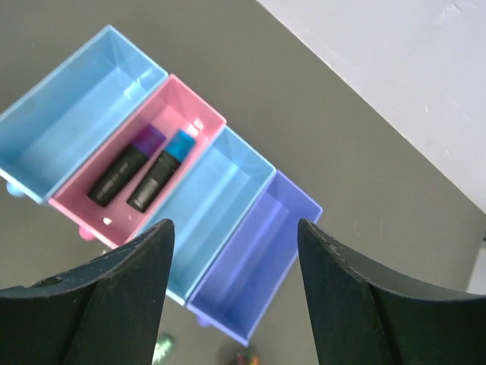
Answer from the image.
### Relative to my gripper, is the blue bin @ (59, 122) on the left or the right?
left

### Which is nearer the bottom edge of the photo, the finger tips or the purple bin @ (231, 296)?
the purple bin @ (231, 296)

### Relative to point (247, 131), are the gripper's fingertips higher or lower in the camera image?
lower

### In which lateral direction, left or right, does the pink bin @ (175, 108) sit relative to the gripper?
left

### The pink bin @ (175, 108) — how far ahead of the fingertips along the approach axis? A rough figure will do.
22 centimeters

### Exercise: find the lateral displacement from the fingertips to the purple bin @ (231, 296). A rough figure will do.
left: 1 centimeter

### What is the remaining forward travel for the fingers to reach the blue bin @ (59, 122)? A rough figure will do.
18 centimeters

